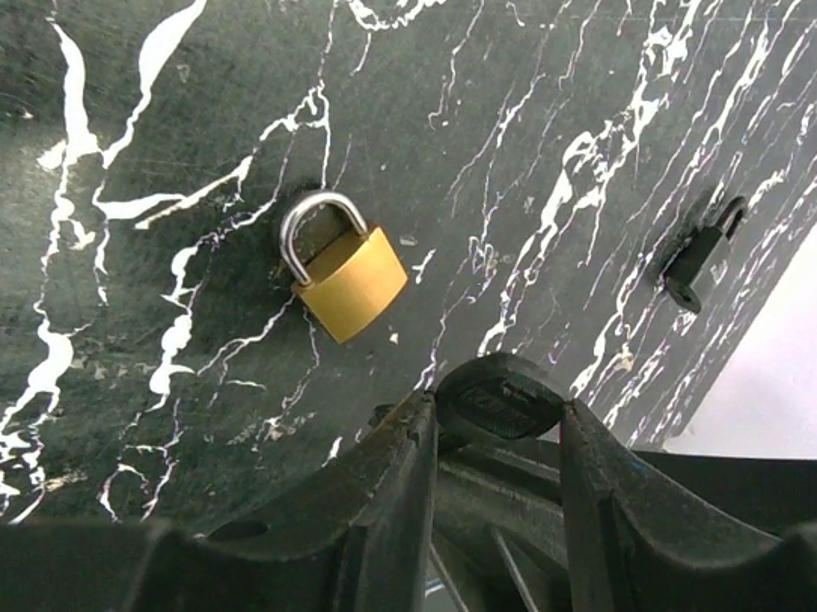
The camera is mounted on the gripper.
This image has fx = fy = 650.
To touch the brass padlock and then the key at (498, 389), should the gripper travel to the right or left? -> right
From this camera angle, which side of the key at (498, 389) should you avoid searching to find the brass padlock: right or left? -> right
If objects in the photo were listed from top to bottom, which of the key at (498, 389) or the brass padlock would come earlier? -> the brass padlock
